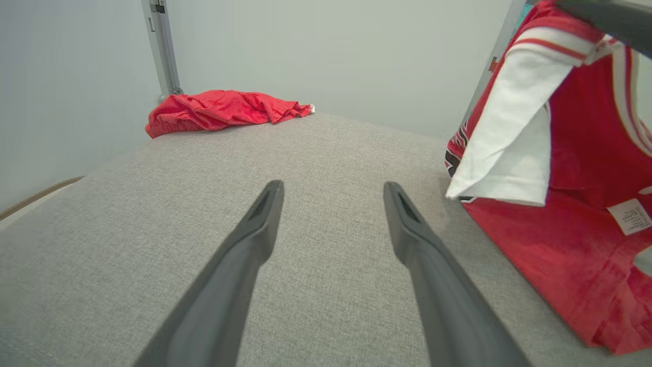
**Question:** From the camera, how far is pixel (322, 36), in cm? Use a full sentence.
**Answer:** From the viewpoint of this photo, pixel (322, 36) is 70.2 cm away.

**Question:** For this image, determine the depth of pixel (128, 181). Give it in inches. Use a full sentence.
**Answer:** In this image, the depth of pixel (128, 181) is roughly 11.1 in.

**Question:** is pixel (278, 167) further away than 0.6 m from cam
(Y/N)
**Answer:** N

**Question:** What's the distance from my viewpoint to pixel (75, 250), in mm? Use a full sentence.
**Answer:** The distance between the lens and pixel (75, 250) is 209 mm.

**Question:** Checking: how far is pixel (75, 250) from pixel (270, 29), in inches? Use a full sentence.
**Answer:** From pixel (75, 250) to pixel (270, 29) it is 28.4 in.

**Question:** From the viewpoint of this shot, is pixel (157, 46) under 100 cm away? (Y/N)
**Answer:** Y

